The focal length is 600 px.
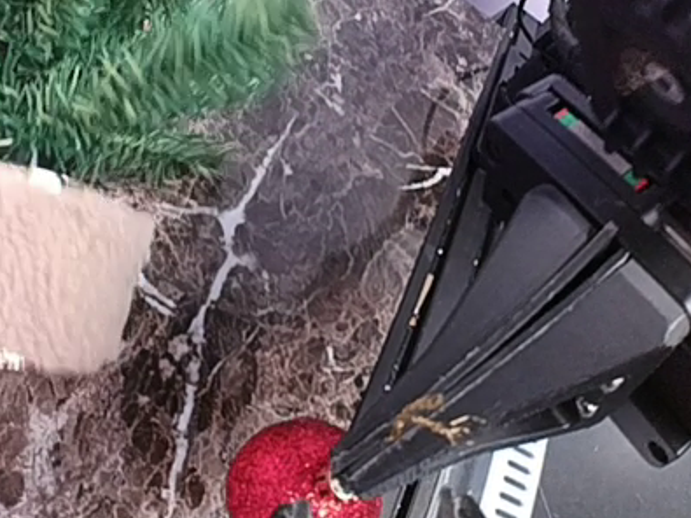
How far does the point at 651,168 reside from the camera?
9.4 cm

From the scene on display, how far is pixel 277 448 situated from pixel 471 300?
0.069m

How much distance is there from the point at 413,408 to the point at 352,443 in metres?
0.016

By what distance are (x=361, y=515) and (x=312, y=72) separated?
1.137ft

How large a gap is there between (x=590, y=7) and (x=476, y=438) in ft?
0.293

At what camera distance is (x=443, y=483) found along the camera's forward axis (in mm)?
313

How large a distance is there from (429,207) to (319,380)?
6.28 inches

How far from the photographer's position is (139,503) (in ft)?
0.803

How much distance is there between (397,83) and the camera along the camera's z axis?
470mm

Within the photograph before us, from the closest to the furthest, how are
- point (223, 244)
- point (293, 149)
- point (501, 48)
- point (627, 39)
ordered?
point (627, 39)
point (223, 244)
point (293, 149)
point (501, 48)

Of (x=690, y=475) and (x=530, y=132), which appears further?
(x=690, y=475)

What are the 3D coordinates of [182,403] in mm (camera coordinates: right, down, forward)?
(-78, 70, 277)

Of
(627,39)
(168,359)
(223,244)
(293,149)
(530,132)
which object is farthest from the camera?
(293,149)

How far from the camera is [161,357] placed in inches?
11.12

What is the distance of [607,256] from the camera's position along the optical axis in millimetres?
126

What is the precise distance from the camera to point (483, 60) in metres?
0.551

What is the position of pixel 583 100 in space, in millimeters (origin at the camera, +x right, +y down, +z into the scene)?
(63, -41, 146)

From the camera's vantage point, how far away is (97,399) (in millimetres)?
258

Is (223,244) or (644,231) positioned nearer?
(644,231)

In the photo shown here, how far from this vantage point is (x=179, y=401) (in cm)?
27.6

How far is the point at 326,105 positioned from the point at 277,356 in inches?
7.66

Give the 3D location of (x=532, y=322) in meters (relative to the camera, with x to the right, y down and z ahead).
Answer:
(0.040, 0.014, 0.125)

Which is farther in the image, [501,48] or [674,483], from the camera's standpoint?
[501,48]
